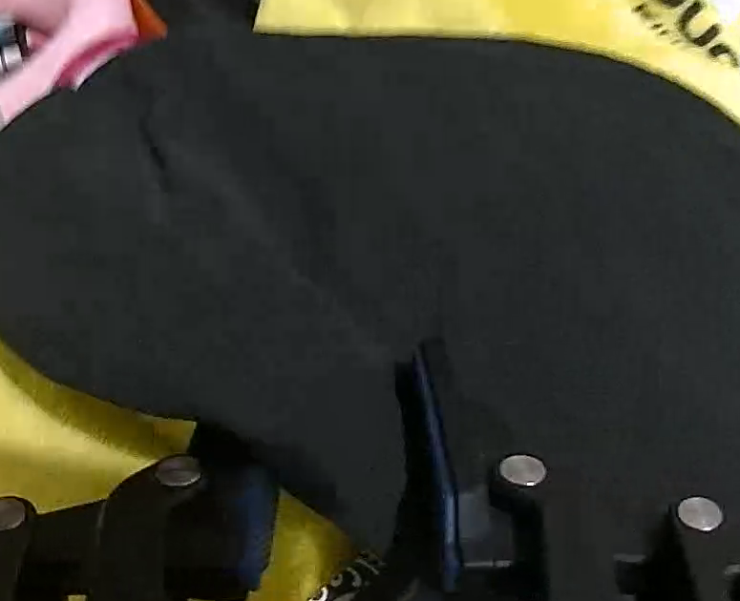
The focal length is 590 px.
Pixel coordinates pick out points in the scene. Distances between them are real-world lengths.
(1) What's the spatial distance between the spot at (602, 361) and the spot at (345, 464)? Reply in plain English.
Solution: Estimated: 0.07 m.
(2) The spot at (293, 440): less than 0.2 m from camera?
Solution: Yes
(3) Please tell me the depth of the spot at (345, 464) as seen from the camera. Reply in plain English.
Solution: Looks like 0.10 m.
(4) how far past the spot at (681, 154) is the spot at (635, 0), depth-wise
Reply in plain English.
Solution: 0.05 m behind.
